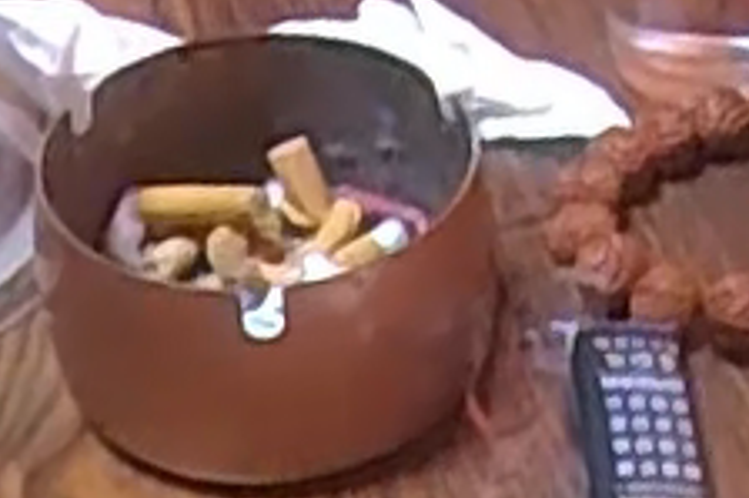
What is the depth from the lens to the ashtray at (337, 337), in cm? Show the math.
Edges: (39, 262), (500, 262)
Real span parallel to the image plane ≈ 9.2 cm
Span in the image = 500 − 39 = 461 px
Focal length ≈ 1950 px
Depth = focal length × real span / span in the image = 1950 × 9.2 / 461 = 38.9 cm
